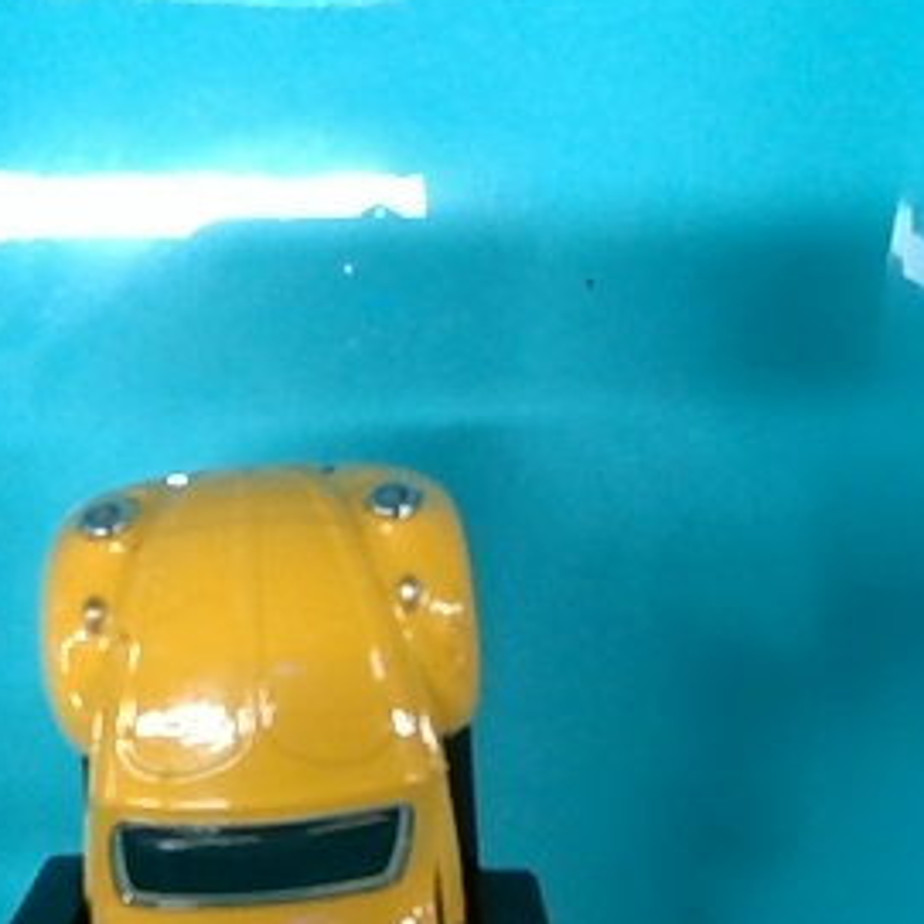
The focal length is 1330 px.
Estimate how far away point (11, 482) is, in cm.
23.3
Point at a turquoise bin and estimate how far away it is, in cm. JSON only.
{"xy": [826, 127], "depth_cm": 22.0}
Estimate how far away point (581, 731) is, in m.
0.239
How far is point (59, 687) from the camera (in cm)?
14.0
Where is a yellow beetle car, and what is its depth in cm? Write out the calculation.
Pixel: (260, 632)
Edges: (86, 877), (462, 877)
Size in pixels = 462 - 86 = 376 px
Real size ≈ 3.7 cm
Distance from the camera = focal length * real size / size in pixels = 1330 * 3.7 / 376 = 13.1 cm
